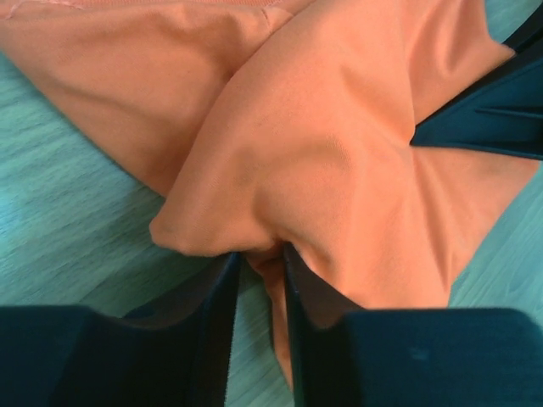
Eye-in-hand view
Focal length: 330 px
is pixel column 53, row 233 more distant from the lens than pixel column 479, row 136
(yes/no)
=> No
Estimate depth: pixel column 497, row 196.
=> I'd estimate 212 millimetres.
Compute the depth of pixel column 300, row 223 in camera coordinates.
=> Roughly 136 millimetres.
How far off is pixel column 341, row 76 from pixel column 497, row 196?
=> Somewhere around 151 millimetres.
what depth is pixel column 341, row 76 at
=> Estimated at 129 millimetres.
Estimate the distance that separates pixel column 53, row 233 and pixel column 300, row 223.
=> Approximately 90 millimetres.
